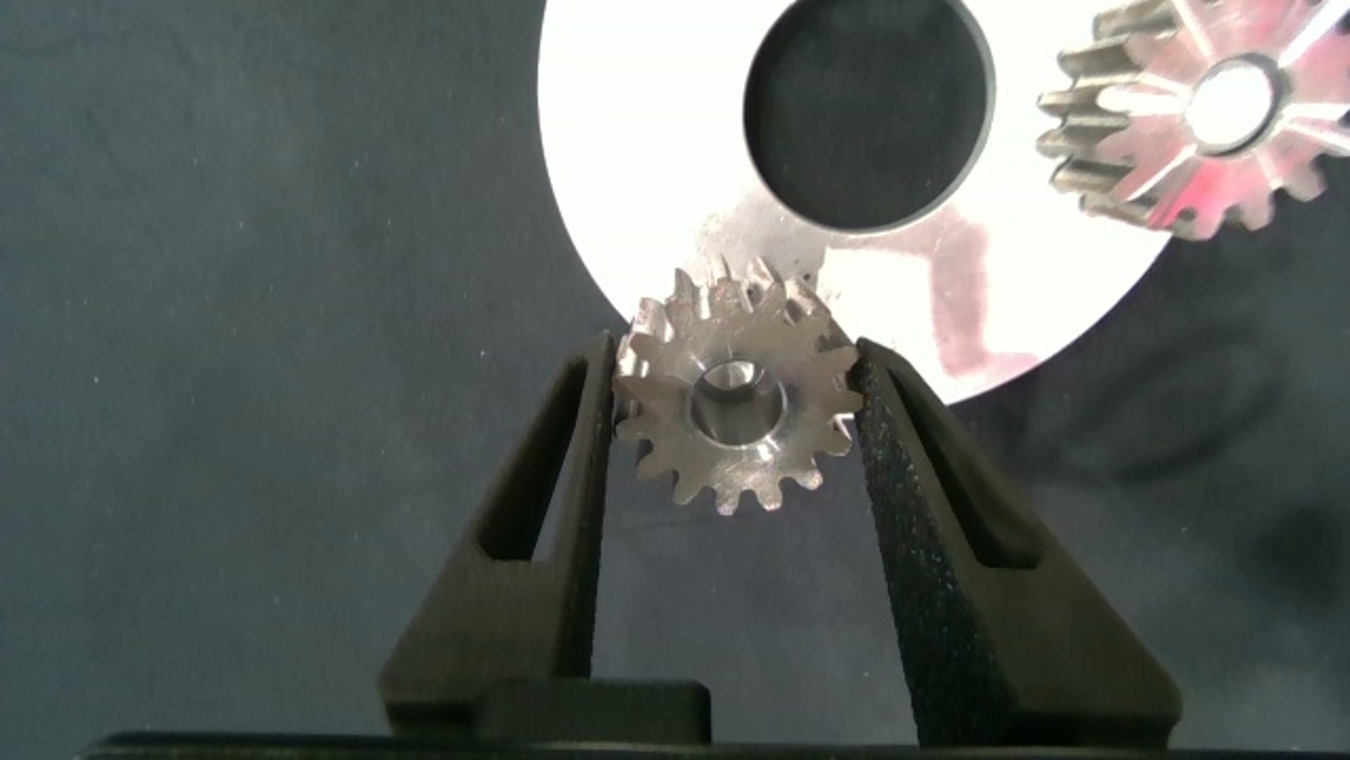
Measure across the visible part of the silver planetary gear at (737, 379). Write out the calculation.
Physical size ≈ 3.8 cm
Endpoints: (732, 278), (743, 491)
Size in pixels = √((743 - 732)² + (491 - 278)²) = 213 px
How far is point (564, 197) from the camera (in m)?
0.153
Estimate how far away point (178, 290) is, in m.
0.179
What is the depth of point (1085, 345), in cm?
16.2
